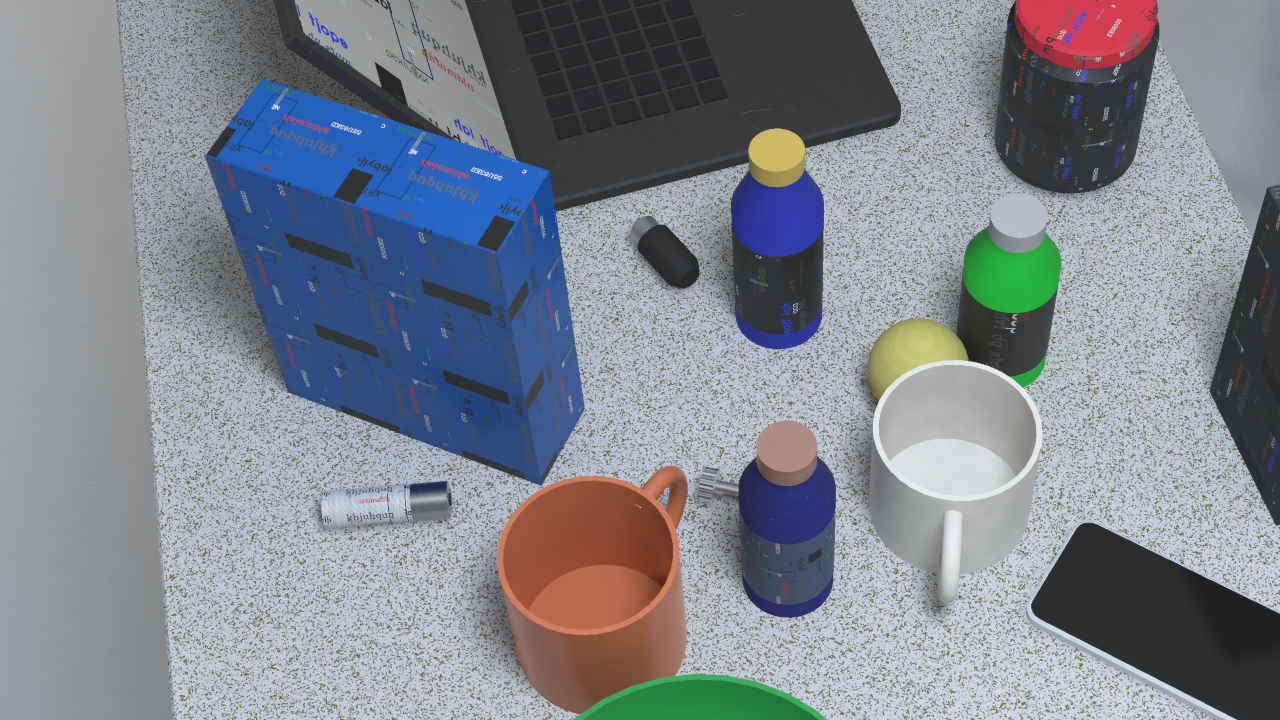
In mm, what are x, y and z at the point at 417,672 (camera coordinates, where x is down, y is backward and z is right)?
(167, -1128, -119)

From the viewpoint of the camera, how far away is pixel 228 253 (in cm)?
130.0

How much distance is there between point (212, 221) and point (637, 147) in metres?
0.27

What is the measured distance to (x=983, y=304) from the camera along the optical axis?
3.771 ft

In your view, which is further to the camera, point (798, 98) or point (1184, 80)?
point (1184, 80)

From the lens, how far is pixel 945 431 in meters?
1.18

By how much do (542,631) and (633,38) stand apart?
47.2 cm

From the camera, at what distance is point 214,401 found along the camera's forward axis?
1.24m

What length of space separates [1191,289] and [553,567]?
41.3 centimetres

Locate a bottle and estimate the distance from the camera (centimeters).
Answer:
[1010, 290], 113.3 centimeters

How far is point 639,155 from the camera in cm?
130.9

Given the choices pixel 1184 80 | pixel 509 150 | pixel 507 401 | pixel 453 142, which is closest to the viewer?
pixel 453 142

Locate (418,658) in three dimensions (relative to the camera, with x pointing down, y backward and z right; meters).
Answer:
(0.160, -1.133, -0.119)

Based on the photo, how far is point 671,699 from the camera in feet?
3.44

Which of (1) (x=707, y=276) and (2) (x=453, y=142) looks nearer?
(2) (x=453, y=142)

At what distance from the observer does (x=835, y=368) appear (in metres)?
1.22

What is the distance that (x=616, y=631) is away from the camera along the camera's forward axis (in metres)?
1.03

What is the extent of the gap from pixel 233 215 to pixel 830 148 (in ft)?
1.31
